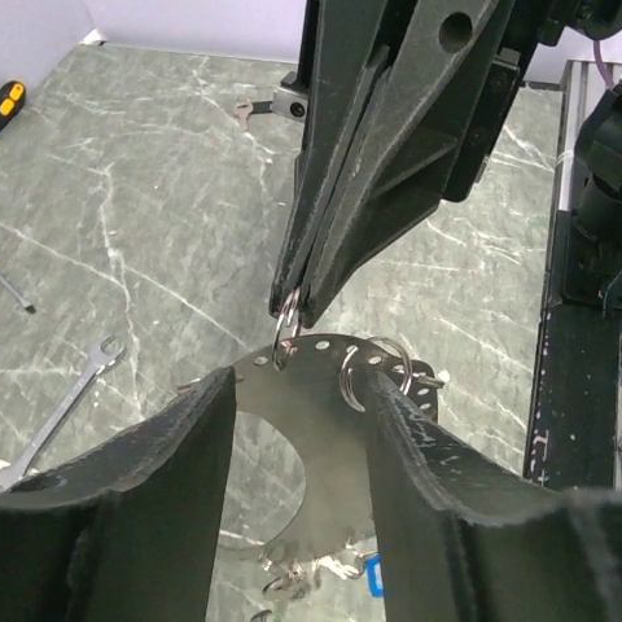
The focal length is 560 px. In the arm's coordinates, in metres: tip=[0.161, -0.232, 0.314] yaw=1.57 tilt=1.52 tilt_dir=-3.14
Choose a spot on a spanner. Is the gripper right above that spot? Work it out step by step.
Spanner: at (104, 357)
Going straight down, the gripper lands at: (353, 594)
Error right in the image ≈ -0.224 m
Error up in the image ≈ 0.199 m
Image right, in the arm's axes = (cos(yaw), sin(yaw)) = (cos(1.57), sin(1.57)) = (0.001, 1.000)
Image up, in the arm's axes = (-sin(yaw), cos(yaw)) = (-1.000, 0.001)
Move = error right × image right + error up × image up = -0.224 × (0.001, 1.000) + 0.199 × (-1.000, 0.001) = (-0.199, -0.224) m
New position = tip + move = (0.161, -0.232) + (-0.199, -0.224) = (-0.038, -0.456) m
Length of the move = √((-0.199)² + (-0.224)²) = 0.300 m
Lined up (within 0.02 m)? 0.300 ≥ 0.02, so no
